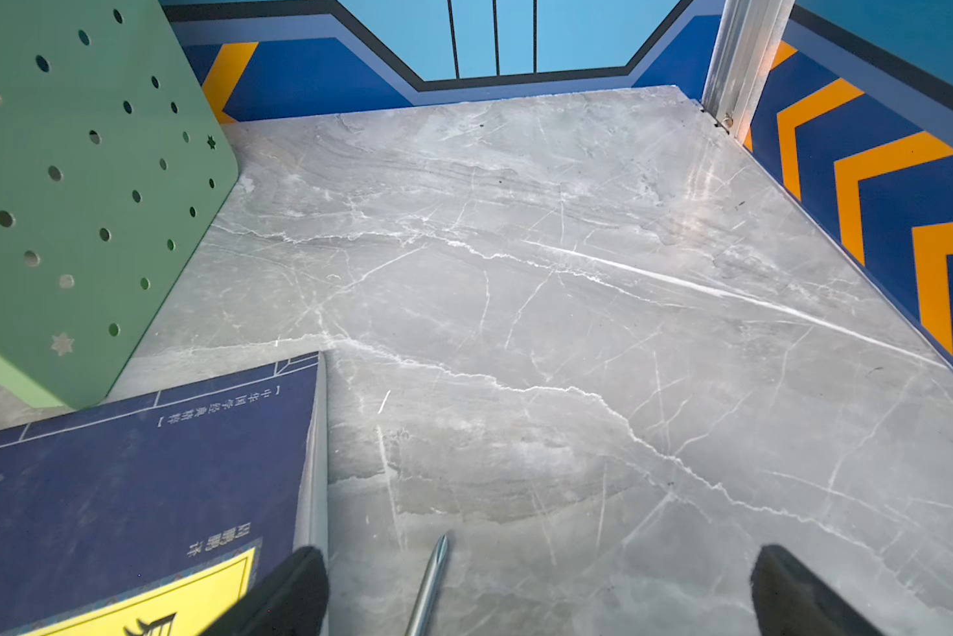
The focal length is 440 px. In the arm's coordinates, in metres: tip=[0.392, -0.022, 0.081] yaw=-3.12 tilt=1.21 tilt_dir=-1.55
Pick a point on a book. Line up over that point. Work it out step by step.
Book: at (113, 518)
Spot straight below the gripper: (531, 633)
Gap right in the image ≈ -0.152 m
Gap up in the image ≈ 0.032 m
Image right, in the arm's axes = (cos(yaw), sin(yaw)) = (cos(-3.12), sin(-3.12)) = (-1.000, -0.022)
Image up, in the arm's axes = (-sin(yaw), cos(yaw)) = (0.022, -1.000)
Move = gap right · image right + gap up · image up = -0.152 · (-1.000, -0.022) + 0.032 · (0.022, -1.000) = (0.153, -0.029) m
New position = tip + move = (0.392, -0.022) + (0.153, -0.029) = (0.545, -0.051) m
Distance to move = √(0.153² + (-0.029)²) = 0.156 m
Lined up before moving (within 0.02 m)? 0.156 ≥ 0.02, so no
